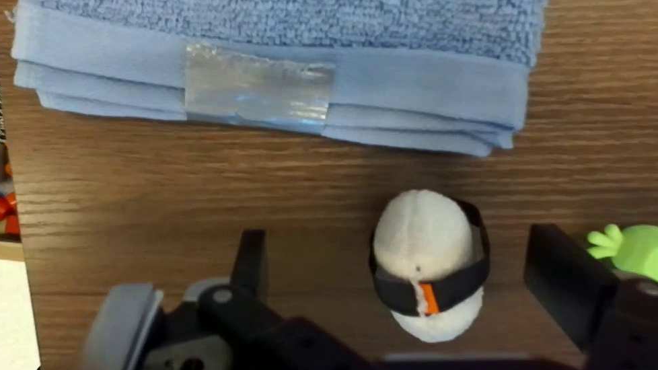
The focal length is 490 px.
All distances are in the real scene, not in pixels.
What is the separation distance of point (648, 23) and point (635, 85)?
0.021 metres

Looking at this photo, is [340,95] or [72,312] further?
[72,312]

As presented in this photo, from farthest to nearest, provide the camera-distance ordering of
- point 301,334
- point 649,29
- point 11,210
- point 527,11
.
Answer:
1. point 11,210
2. point 649,29
3. point 527,11
4. point 301,334

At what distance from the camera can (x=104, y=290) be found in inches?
7.83

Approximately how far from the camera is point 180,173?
18.7 cm

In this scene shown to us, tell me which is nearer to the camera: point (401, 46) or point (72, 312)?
point (401, 46)

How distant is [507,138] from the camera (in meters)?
0.160

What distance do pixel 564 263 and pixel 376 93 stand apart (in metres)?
0.075

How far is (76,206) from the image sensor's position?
0.626 feet

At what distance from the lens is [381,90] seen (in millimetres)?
155

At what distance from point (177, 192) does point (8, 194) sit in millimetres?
810

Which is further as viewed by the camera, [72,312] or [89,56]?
[72,312]

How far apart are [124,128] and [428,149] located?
11.2 cm

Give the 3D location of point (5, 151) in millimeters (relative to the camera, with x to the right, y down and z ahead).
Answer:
(-539, -57, 808)

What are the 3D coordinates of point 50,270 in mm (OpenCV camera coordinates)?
(-114, 35, 198)

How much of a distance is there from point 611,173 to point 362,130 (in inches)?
3.72

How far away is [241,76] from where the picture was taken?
15.7 cm

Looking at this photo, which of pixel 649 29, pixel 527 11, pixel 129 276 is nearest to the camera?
pixel 527 11

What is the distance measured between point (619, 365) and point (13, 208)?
948mm

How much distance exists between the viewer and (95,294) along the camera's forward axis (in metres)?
0.200

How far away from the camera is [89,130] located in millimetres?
184

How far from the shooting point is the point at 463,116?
15.0cm

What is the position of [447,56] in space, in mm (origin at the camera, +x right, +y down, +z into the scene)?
(35, -38, 148)
